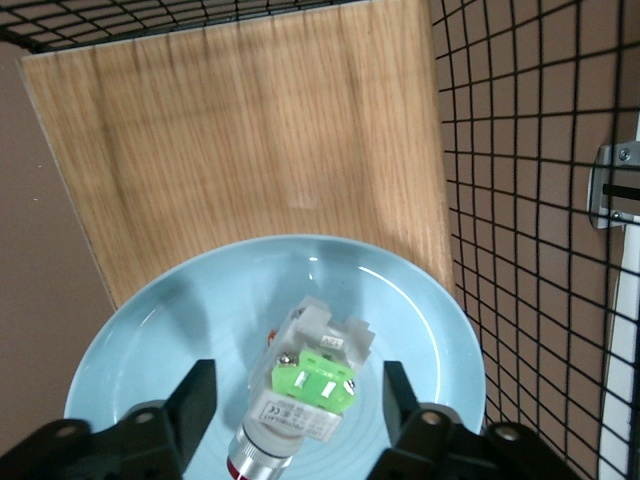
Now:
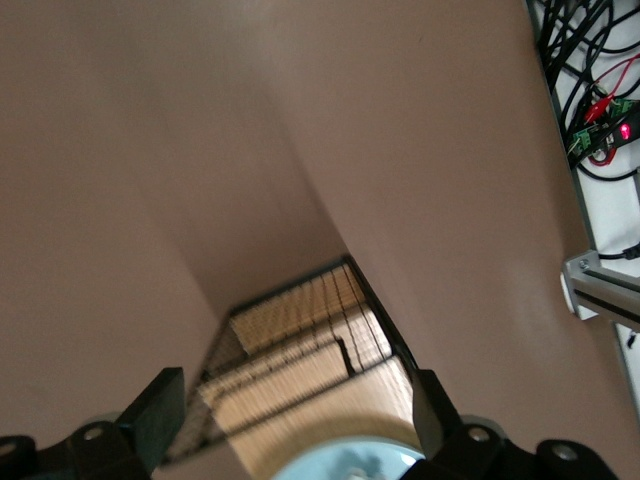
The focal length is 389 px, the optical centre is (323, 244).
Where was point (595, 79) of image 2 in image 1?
out of view
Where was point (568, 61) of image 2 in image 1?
out of view
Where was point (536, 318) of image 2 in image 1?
[547, 215]
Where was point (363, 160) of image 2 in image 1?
out of view
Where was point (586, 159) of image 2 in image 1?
out of view
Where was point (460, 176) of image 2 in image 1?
out of view
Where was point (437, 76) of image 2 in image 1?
out of view
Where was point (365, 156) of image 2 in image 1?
out of view
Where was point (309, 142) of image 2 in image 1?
out of view
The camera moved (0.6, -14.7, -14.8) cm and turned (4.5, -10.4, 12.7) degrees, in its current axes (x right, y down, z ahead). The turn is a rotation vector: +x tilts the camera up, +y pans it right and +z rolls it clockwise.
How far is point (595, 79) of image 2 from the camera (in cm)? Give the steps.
Match in image 1: out of view, so can't triangulate
Depth by eye ≈ 43.4 cm
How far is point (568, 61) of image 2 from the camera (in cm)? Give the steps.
Match in image 1: out of view, so can't triangulate
Depth by eye ≈ 43.1 cm
